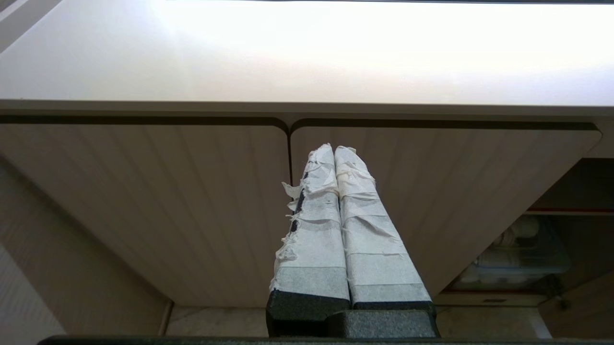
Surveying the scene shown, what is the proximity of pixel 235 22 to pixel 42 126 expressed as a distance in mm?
289

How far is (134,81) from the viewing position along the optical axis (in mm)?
371

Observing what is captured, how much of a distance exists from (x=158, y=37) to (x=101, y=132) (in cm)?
15.4

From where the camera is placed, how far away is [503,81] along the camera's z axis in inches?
14.72

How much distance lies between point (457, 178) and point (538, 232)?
67.8 cm

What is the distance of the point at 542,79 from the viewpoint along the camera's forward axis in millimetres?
378

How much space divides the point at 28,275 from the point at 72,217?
0.114 m

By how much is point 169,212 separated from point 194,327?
2.144 ft

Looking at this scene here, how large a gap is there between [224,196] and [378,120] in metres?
0.266

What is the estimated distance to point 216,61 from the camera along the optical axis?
1.298 feet

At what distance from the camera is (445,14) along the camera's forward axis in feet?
1.589

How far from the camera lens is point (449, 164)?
424mm

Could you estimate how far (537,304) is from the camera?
3.304 ft

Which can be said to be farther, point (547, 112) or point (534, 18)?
point (534, 18)

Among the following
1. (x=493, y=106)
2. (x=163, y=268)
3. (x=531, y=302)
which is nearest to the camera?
(x=493, y=106)

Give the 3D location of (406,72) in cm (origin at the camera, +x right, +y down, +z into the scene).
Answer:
(12.3, -12.9, 38.3)

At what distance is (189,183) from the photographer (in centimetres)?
46.7

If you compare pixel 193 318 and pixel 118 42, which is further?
pixel 193 318

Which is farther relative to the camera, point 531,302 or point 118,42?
point 531,302

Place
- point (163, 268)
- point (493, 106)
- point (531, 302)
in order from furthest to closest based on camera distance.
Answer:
point (531, 302) > point (163, 268) > point (493, 106)

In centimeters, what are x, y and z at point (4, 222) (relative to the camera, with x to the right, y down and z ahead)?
(-47.9, 7.3, 48.8)

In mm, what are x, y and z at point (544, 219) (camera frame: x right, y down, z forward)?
(717, 130, 926)

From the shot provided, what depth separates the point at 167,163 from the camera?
1.415 ft
